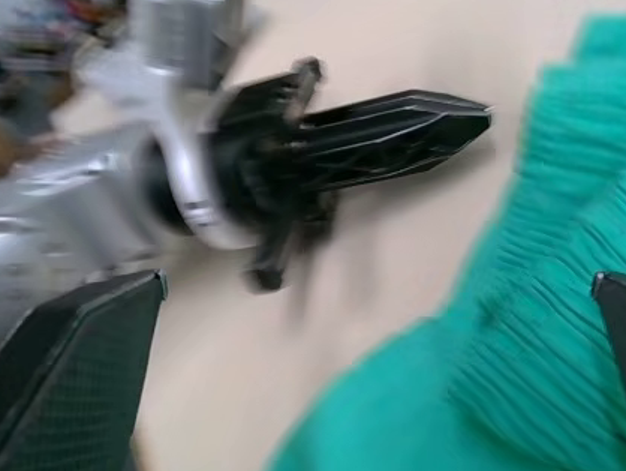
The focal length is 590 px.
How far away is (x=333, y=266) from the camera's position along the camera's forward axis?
9.84 inches

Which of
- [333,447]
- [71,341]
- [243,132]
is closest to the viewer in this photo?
[71,341]

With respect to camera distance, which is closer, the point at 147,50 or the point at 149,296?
the point at 149,296

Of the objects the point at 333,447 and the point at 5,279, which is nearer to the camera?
the point at 333,447

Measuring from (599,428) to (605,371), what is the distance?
1.0 cm

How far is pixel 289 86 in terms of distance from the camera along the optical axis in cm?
24.8

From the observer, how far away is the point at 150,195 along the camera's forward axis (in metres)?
0.24

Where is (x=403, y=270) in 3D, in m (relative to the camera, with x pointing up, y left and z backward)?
(-0.013, -0.035, -0.221)

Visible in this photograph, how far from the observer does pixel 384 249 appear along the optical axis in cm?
23.6

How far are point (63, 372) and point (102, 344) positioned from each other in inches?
0.41

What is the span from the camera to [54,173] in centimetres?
24.7

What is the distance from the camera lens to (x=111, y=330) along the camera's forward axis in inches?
3.19

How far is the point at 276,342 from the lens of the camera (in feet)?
0.80

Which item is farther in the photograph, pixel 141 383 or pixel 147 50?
pixel 147 50

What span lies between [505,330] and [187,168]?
0.444 feet

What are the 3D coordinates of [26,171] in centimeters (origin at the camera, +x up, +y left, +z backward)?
(2.7, 12.2, -25.8)

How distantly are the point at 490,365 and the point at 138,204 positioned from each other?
16.8 cm

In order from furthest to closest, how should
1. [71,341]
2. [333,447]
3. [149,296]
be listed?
[333,447], [149,296], [71,341]

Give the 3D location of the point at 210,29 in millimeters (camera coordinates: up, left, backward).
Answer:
(70, 35, -202)

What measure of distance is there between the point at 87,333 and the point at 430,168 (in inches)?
7.15

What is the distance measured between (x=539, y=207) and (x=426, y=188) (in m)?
0.07

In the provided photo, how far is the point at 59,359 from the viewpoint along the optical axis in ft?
0.22

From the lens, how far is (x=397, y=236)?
0.23m
